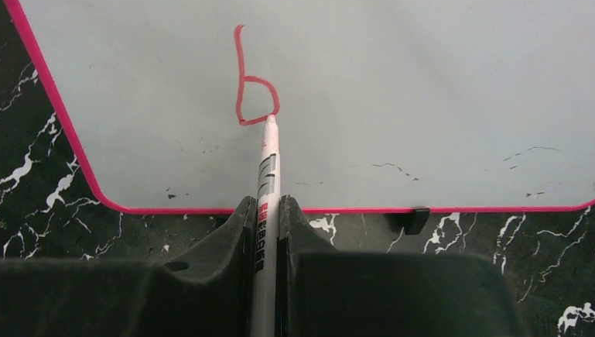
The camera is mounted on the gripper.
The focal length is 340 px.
between the surface at (514, 78) and the surface at (122, 28) which is further from camera surface at (514, 78)
From the camera's point of view, is the surface at (173, 160) or the surface at (78, 214) farther away? surface at (78, 214)
How far off is the surface at (543, 239) from whoever took this picture in cm? Number only. 33.3
i need the depth for the surface at (141, 64)
Measure in cm. Number only. 17.4
Say the depth of the surface at (372, 299). Measure in cm. Number only. 3.1
